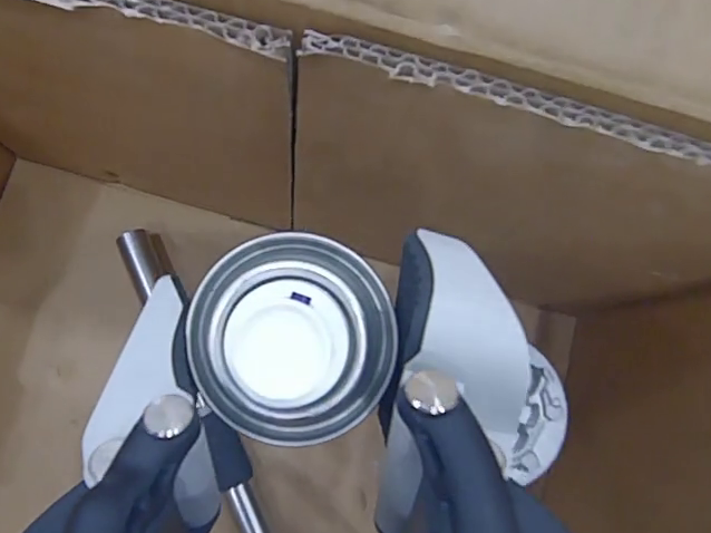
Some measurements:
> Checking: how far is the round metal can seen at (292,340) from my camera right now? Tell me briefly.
The round metal can seen at (292,340) sits 4 inches from the camera.
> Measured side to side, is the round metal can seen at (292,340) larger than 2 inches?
No
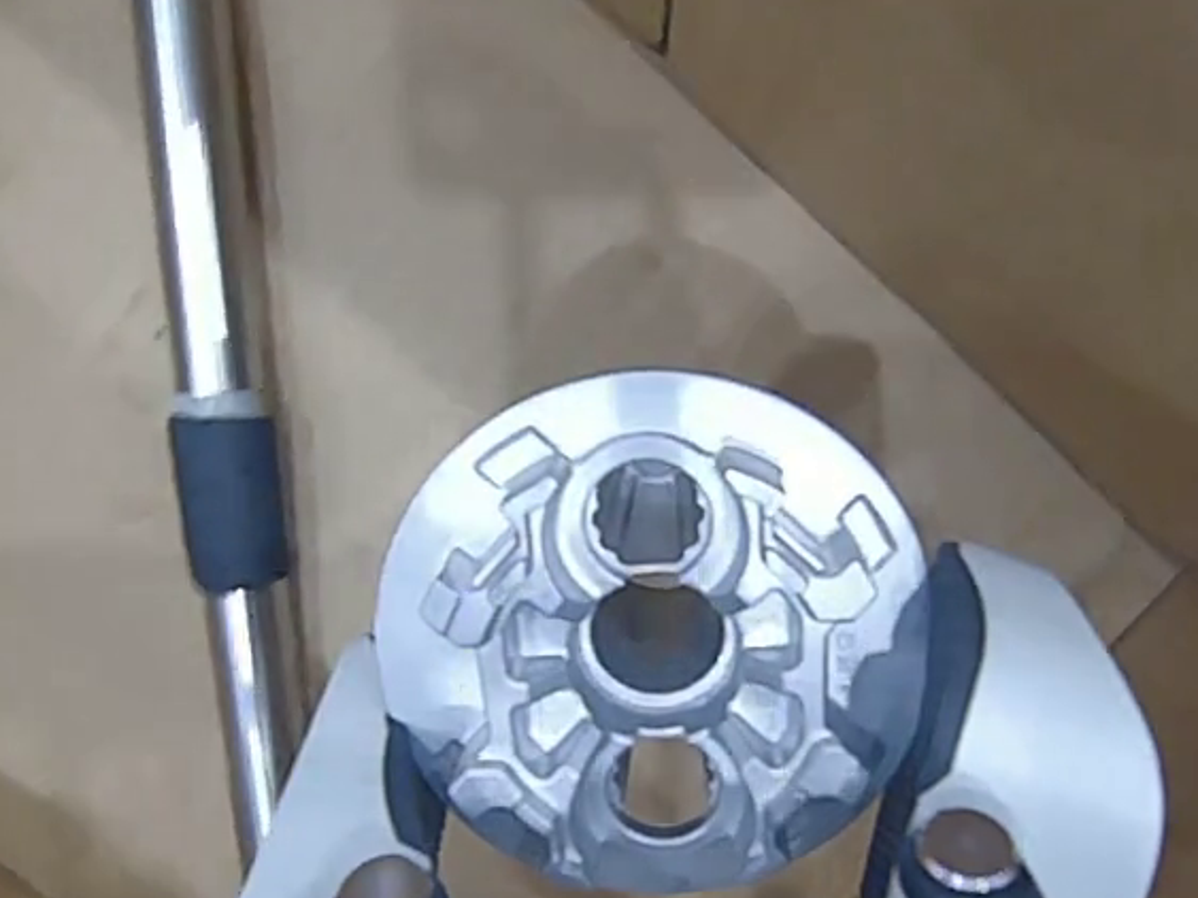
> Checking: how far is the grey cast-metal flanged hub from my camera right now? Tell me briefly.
The grey cast-metal flanged hub sits 4 inches from the camera.
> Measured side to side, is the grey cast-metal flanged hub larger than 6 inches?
No
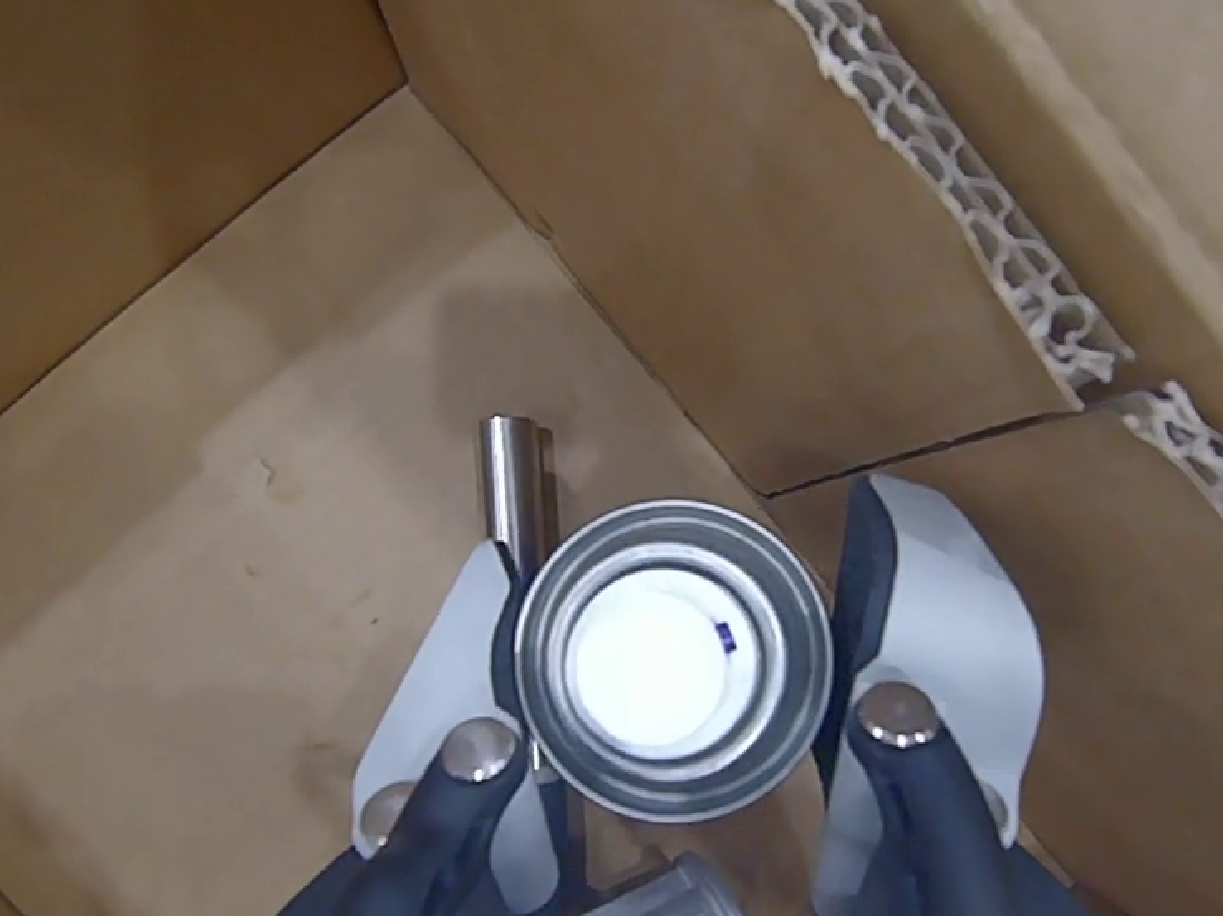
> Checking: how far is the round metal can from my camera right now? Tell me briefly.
The round metal can sits 4 inches from the camera.
